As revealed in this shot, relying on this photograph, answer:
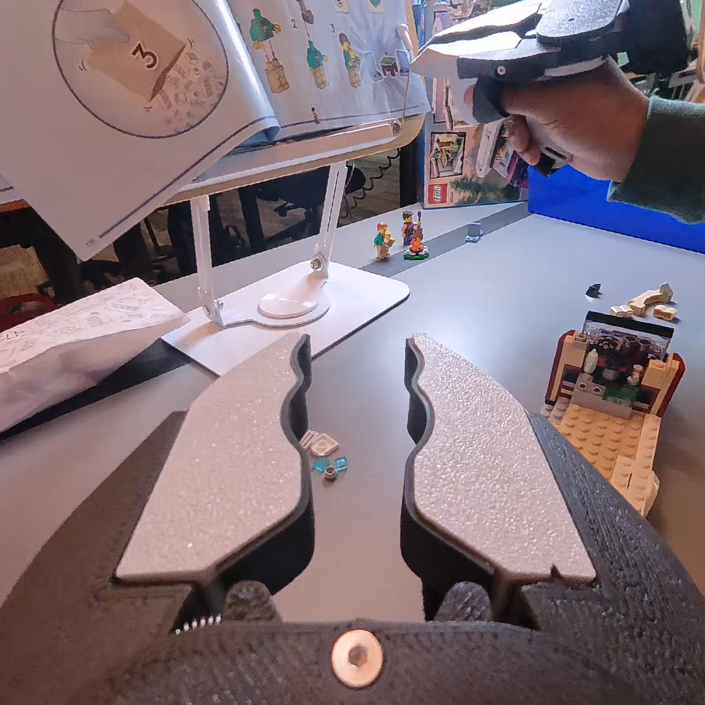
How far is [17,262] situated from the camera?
294.6 cm

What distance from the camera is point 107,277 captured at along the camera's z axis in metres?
2.21

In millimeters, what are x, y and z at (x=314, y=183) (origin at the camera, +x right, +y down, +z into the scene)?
(-199, -882, 2275)

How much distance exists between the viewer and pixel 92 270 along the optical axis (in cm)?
214.5

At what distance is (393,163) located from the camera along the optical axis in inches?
116.46

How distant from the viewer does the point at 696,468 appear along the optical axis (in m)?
0.24

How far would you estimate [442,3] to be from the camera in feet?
1.88

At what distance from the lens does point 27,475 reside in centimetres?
28.1

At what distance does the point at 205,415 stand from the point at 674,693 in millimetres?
87

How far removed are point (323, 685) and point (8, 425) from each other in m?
0.36

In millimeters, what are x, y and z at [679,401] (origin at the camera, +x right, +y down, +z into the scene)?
(226, 35, 289)

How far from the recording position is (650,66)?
278 millimetres

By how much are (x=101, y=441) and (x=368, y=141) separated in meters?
0.31

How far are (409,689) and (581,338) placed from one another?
250 mm

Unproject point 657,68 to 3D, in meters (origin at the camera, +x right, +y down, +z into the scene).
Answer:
(0.196, -0.182, 0.277)

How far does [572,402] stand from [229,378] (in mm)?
237

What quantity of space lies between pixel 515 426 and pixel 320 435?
210 mm

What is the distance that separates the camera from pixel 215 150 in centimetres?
24.3
